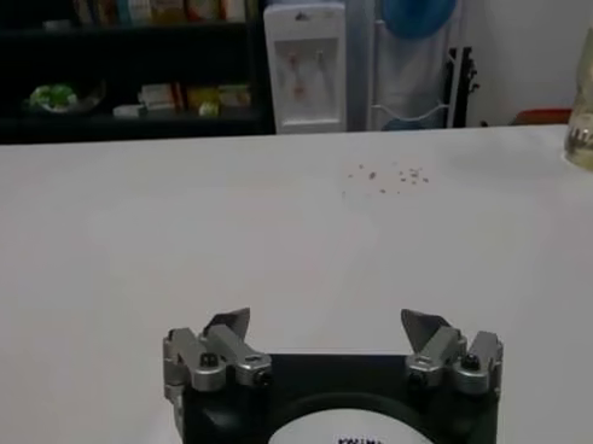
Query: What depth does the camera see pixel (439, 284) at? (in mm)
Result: 354 millimeters
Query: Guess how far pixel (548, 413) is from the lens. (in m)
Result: 0.250 meters
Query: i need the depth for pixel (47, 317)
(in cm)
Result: 36.1 centimeters
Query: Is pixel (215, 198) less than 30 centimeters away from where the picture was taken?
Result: nope
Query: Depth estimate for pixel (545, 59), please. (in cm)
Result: 174.6 centimeters
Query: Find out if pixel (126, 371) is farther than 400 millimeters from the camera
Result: nope
